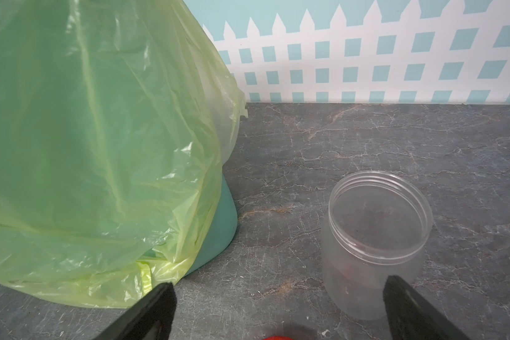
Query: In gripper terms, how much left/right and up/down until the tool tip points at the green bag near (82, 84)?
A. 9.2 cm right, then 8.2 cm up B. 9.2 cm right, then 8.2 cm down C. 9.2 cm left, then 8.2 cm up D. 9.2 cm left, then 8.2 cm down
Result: C
